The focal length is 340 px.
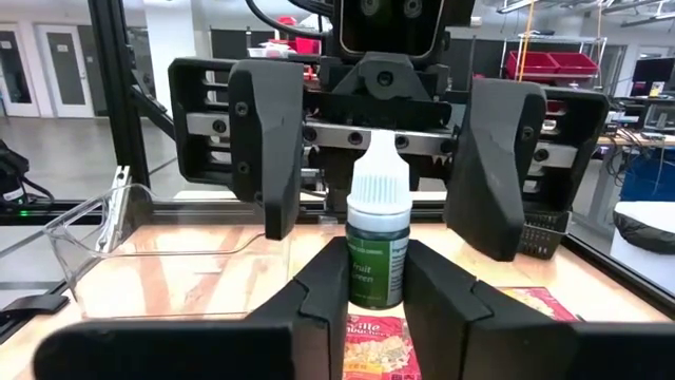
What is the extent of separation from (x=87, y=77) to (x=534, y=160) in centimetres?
582.9

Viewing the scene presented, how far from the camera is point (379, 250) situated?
3.64 inches

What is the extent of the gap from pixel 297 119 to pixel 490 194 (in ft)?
0.228

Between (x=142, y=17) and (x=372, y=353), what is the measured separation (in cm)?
539.6

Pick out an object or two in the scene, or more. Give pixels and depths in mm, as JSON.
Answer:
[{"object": "small dropper bottle", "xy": [377, 248], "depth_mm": 92}]

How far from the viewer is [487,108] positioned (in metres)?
0.126

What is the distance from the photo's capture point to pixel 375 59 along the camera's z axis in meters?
0.151

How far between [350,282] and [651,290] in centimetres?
50.9

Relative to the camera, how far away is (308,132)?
0.154 meters

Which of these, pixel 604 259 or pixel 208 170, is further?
pixel 604 259

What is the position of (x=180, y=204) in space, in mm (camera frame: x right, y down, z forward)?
(-295, 23, 628)

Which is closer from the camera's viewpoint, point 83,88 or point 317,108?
point 317,108

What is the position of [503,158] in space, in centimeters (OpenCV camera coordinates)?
(5.2, -1.1, 10.8)

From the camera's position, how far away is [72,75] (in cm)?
450.4

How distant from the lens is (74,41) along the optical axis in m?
4.387

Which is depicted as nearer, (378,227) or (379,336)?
(378,227)

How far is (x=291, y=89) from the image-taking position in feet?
0.434

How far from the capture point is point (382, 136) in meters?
0.098
